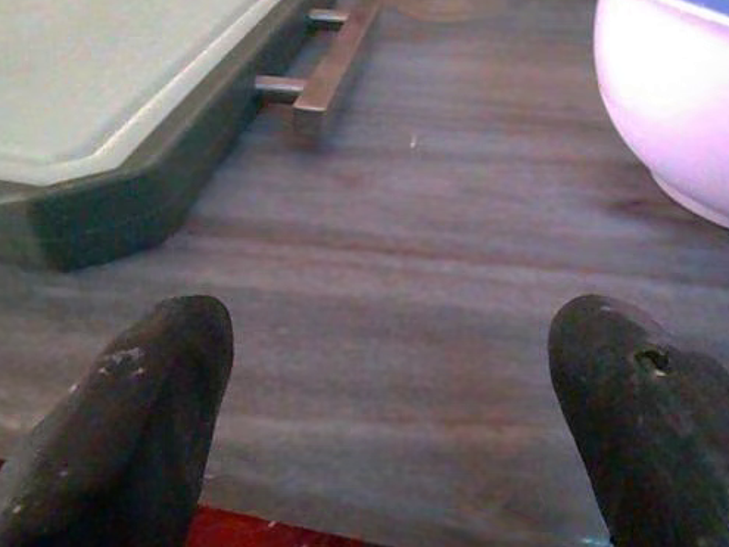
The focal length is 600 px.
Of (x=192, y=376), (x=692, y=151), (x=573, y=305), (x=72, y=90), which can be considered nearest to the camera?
(x=192, y=376)

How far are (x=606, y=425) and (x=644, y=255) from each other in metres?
0.122

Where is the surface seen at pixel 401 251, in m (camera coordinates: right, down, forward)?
(0.011, -0.006, 0.176)

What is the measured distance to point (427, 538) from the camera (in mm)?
117

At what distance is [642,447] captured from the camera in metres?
0.068

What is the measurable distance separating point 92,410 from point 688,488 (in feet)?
0.208

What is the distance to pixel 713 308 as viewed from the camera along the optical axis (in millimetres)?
167

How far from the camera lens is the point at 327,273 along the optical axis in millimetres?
166

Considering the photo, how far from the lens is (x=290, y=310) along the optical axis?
15.4 centimetres

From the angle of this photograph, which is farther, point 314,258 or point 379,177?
point 379,177

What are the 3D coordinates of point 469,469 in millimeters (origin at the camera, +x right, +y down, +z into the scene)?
(22, 41, 124)

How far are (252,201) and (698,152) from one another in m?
0.129

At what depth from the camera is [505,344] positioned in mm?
151

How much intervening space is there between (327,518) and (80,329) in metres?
0.076

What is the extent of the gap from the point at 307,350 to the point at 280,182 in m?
0.074

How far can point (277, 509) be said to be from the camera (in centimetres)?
12.1

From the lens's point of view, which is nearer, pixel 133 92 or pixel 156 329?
pixel 156 329

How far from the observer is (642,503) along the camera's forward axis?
6.7cm

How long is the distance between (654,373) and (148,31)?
0.238 metres

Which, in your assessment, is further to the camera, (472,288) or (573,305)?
(472,288)

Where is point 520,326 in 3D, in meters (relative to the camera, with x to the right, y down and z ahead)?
(0.041, 0.014, 0.156)

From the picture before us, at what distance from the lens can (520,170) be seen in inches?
8.58

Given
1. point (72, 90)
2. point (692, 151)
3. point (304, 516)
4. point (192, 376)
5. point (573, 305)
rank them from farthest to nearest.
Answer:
1. point (72, 90)
2. point (692, 151)
3. point (304, 516)
4. point (573, 305)
5. point (192, 376)
